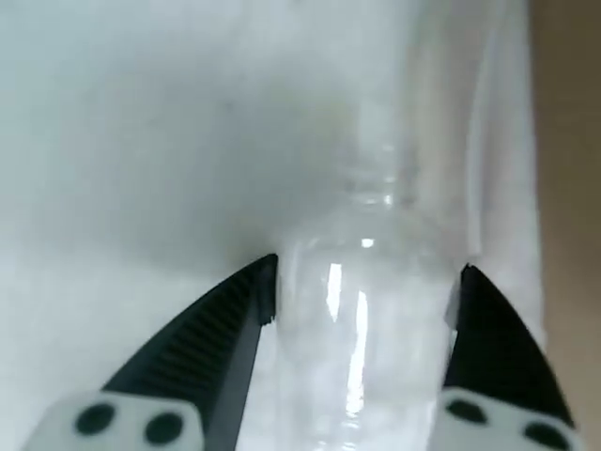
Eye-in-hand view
- How far off is the point at (x=470, y=320) from whoever took this picture?
[A] 5.4 centimetres
[B] 10.3 centimetres
- [B]
- The point at (x=89, y=291) — depth?
[A] 5.8 centimetres
[B] 27.6 centimetres
[C] 2.6 centimetres
[D] 12.6 centimetres
- [D]
- Give the depth of the point at (x=471, y=358) relative to the camera.
[A] 19.3 centimetres
[B] 41.2 centimetres
[C] 9.0 centimetres
- [C]
